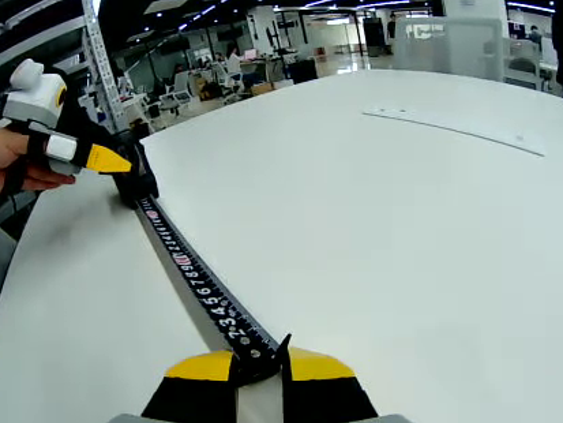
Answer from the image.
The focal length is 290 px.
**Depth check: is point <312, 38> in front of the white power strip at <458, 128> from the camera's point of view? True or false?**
false

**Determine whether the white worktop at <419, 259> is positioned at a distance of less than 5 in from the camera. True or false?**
false

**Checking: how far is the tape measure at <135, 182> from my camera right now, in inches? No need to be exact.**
11 in

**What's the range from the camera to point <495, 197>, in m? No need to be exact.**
0.20 m

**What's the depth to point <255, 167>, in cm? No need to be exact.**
34 cm

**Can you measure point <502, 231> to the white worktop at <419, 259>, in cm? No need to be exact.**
8 cm

